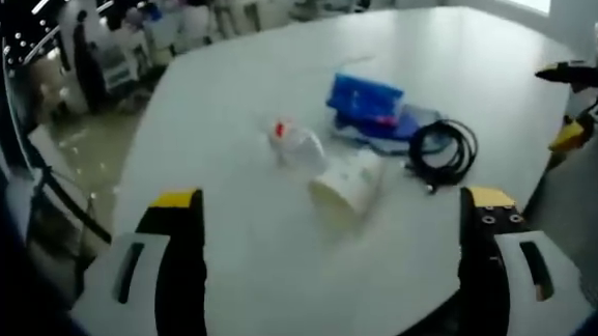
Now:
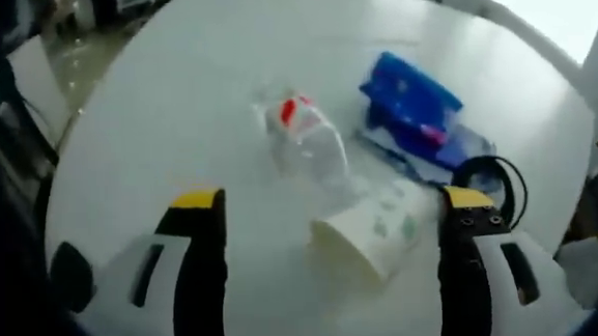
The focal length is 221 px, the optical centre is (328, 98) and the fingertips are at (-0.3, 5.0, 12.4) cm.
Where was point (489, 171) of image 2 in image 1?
[441, 133]
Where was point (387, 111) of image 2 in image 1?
[348, 114]
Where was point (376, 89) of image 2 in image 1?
[338, 102]
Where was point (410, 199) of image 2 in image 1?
[366, 160]
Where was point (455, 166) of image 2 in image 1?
[410, 136]
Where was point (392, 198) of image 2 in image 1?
[351, 160]
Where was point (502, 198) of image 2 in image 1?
[454, 150]
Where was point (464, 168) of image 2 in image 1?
[418, 136]
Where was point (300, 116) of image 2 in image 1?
[287, 130]
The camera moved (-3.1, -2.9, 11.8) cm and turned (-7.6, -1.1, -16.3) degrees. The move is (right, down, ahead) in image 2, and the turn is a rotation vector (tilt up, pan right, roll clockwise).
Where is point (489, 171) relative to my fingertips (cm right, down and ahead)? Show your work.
Same point in image 1: (441, 133)
Lens distortion: too large to triangulate
Depth: about 21.1 cm
Right of the camera: about 20.2 cm
Down from the camera: about 9.2 cm
From the fingertips = (right, down, depth) - fingertips = (20.2, 9.2, 21.1) - (-0.3, 5.0, 12.4) = (20.5, 4.2, 8.7) cm
Is that point where the fingertips would close? no
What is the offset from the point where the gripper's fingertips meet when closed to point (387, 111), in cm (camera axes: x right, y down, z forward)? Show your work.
Same point in image 1: (348, 114)
Lens distortion: small
With the camera's turn undone = (348, 114) rotated by (7.6, 1.1, 16.3) degrees = (351, 91)
Disparity in x = 351 - 387 = -36 px
Pixels from centre = 351 - 328 = 23 px
Depth = (focal length * move right - pixels from centre * move ahead) / disparity = (221 * (-3.1) - 23 * 11.8) / (-36) = (-685.1 - 271.4) / (-36) = -956.5 / (-36) = 26.6 cm
Right of the camera = (x - centre x) * depth / focal length = (387 - 328) * 26.6 / 221 = 7.1 cm
Down from the camera = (y - centre y) * depth / focal length = (111 - 98) * 26.6 / 221 = 1.6 cm
From the fingertips = (right, down, depth) - fingertips = (7.1, 1.6, 26.6) - (-0.3, 5.0, 12.4) = (7.4, -3.4, 14.2) cm
Is that point where the fingertips would close? no
